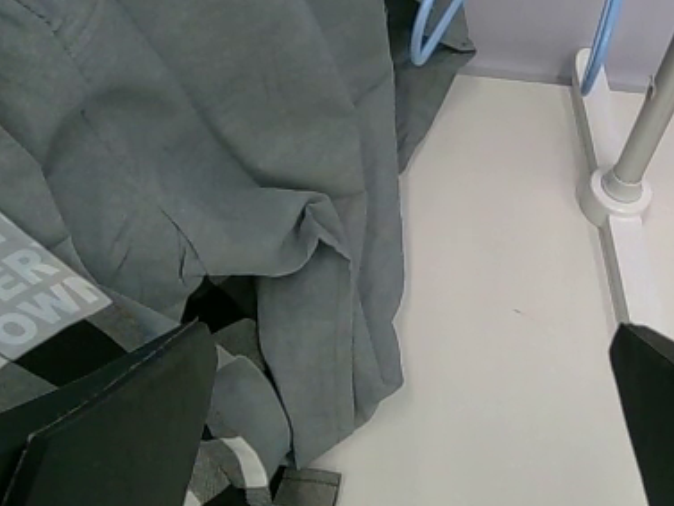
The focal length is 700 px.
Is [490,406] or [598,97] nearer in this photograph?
[490,406]

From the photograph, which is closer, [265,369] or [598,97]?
[265,369]

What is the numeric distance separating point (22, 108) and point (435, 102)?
1.441 ft

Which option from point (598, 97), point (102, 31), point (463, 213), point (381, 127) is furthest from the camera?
point (598, 97)

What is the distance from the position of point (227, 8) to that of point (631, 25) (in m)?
0.471

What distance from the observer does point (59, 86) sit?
0.277 m

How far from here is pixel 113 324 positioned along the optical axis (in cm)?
32.7

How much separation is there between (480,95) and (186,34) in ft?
1.309

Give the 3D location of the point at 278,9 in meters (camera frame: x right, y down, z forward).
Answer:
(-0.030, -0.128, 0.373)

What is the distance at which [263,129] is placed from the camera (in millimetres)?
421

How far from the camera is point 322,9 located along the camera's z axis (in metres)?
0.464

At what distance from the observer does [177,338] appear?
137 mm

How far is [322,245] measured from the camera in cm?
41.6

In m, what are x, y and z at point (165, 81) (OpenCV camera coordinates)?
(-0.081, -0.082, 0.345)

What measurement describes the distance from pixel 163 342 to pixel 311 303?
11.41 inches

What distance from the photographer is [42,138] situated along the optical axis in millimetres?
282

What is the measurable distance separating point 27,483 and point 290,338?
13.55 inches

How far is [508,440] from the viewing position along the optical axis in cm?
48.0

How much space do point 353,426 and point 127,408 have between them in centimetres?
35.6

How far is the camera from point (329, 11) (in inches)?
18.54

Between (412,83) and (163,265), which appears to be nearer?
(163,265)

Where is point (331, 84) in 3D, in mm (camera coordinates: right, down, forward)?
(-3, -102, 427)

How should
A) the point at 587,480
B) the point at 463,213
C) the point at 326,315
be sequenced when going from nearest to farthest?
the point at 326,315 → the point at 587,480 → the point at 463,213
